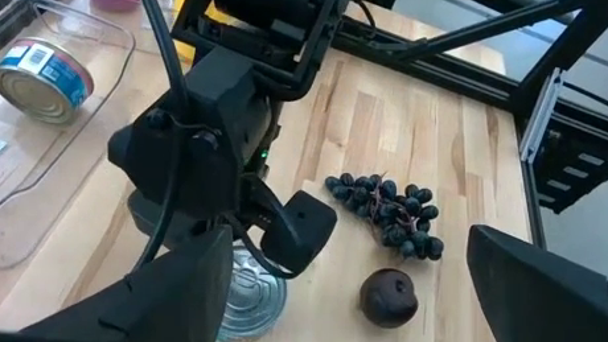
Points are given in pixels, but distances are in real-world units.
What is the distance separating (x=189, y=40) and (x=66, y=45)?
41.5 centimetres

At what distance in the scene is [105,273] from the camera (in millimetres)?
404

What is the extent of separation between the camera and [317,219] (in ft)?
1.080

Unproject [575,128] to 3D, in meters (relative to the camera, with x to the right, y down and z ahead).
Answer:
(0.467, -0.073, 0.717)

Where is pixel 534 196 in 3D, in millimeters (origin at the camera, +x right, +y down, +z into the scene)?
(336, 37, 613)

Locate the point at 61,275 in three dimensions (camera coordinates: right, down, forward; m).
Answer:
(-0.220, 0.095, 0.393)

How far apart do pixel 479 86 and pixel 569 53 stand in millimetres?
140

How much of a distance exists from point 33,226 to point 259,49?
31.6 centimetres

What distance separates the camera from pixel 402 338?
1.435 ft

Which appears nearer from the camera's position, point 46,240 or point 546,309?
point 546,309

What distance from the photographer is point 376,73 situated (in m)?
0.694

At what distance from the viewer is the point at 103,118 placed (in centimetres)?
50.7

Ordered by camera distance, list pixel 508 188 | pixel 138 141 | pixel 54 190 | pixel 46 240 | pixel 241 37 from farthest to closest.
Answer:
1. pixel 508 188
2. pixel 54 190
3. pixel 46 240
4. pixel 241 37
5. pixel 138 141

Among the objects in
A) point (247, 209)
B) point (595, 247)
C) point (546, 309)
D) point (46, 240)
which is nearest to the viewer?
point (546, 309)

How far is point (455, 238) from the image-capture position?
53.2cm

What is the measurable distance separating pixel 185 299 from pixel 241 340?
1.140ft

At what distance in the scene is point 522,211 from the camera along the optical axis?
1.938 feet

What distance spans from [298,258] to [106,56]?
16.59 inches

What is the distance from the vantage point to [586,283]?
0.073 meters

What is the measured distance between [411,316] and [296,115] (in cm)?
30.3

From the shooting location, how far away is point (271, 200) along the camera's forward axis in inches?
12.91

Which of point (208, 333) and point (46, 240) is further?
point (46, 240)

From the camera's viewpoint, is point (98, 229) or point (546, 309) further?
point (98, 229)
